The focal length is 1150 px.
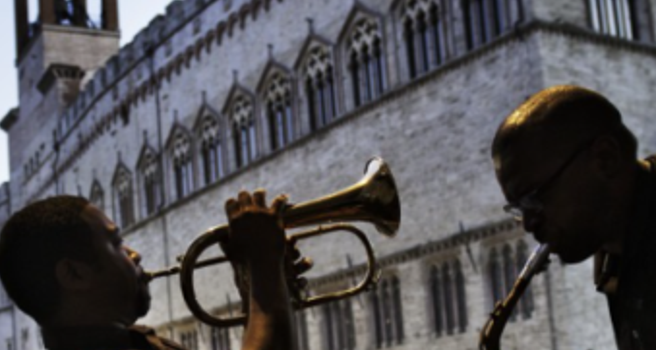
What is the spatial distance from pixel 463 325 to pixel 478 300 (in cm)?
89

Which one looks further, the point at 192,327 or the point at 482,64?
the point at 192,327

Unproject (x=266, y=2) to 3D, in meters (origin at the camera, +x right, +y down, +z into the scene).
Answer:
(-1.71, -4.84, 33.17)

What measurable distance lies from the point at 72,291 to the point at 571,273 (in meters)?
21.0

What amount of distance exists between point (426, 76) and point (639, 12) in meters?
5.14

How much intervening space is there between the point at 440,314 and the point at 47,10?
30.0 metres

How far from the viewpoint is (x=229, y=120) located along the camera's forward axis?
35129 millimetres

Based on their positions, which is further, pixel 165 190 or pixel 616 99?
pixel 165 190

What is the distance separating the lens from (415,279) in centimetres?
2746

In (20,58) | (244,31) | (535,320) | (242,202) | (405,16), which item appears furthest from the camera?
(20,58)

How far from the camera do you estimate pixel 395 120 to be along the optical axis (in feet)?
92.6

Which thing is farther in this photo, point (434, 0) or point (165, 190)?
point (165, 190)

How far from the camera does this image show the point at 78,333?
3054mm

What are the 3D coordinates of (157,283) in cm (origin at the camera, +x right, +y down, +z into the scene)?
(-565, 364, 3958)

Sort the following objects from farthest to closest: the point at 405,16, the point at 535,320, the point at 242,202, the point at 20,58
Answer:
the point at 20,58 → the point at 405,16 → the point at 535,320 → the point at 242,202

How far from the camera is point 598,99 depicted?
2.42 meters

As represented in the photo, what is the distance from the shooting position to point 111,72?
142 ft

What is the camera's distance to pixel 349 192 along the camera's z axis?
12.4ft

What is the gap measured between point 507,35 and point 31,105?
34.2 m

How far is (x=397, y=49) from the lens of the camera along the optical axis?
28.3m

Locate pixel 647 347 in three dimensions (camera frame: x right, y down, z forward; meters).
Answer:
(0.67, 0.36, 2.36)

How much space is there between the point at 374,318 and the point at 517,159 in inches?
1054

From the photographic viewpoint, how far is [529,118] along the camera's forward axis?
94.5 inches
